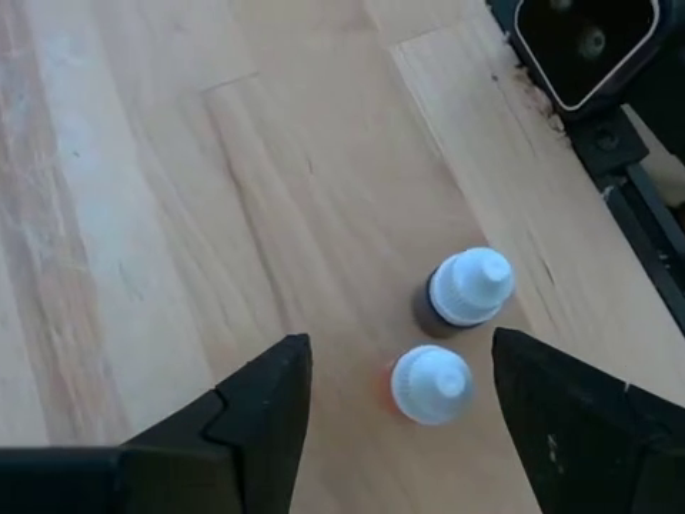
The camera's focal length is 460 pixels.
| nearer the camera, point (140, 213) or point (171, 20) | point (140, 213) |
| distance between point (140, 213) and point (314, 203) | 5 cm |
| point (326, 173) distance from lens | 15 cm |
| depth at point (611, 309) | 13 cm |
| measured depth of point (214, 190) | 15 cm |
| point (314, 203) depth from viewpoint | 14 cm |
